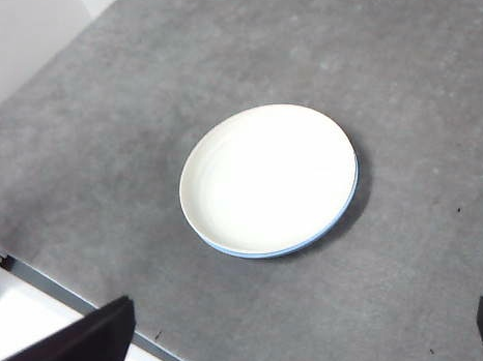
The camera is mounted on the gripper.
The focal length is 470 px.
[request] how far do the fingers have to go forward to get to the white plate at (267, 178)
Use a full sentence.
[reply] Measured along the approach axis, the fingertips are short of the white plate at (267, 178) by 0.416 m.
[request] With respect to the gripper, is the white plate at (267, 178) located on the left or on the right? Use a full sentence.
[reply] Aligning the TCP with the white plate at (267, 178) requires a shift to the left.
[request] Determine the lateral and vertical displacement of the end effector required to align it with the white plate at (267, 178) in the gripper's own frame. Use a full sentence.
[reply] It's 0.045 m left and 0.105 m down in the gripper's frame.
